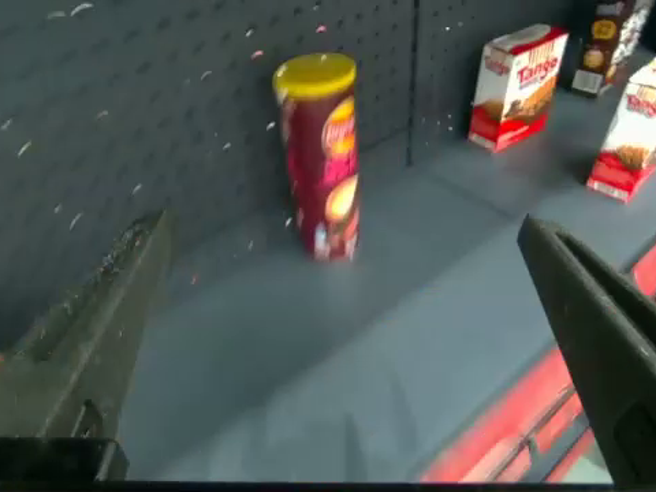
- range to the surface at (358, 386): 0.385 m
- which nearer the surface at (431, 306) vs the surface at (487, 403): the surface at (487, 403)
- the surface at (198, 431) ↔ the surface at (431, 306) distance: 0.242 m
- the surface at (418, 182) depth: 0.583 m
- farther from camera (the surface at (194, 386) vs the surface at (444, 163)): the surface at (444, 163)
- distance camera to the surface at (198, 431): 0.358 m
